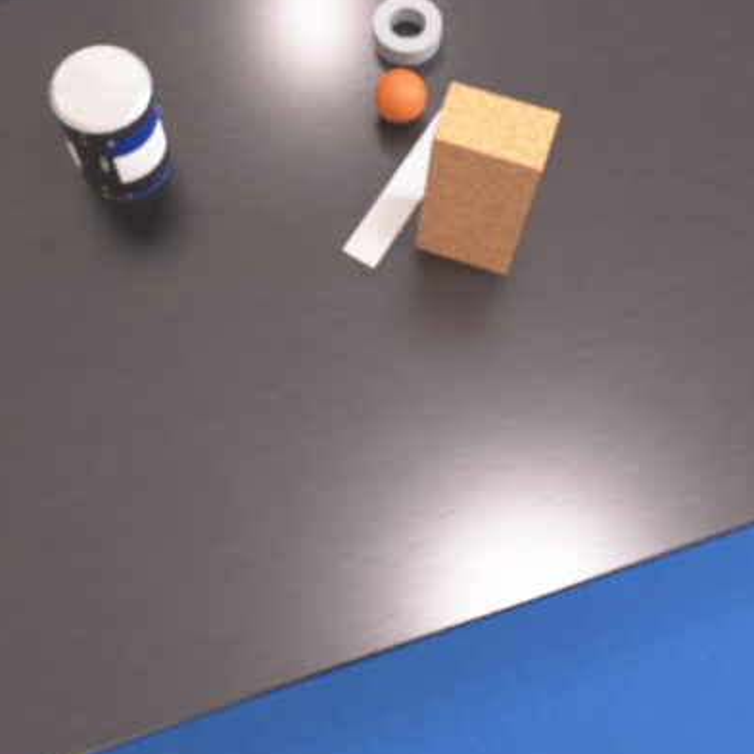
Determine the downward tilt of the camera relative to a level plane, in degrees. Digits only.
71

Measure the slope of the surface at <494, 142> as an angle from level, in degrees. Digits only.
1

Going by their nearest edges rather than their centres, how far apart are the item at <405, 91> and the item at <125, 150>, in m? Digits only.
0.171

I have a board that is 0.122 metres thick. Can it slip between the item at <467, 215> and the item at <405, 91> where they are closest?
no

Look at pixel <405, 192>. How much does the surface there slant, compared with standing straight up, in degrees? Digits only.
90

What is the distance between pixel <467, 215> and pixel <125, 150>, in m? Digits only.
0.258

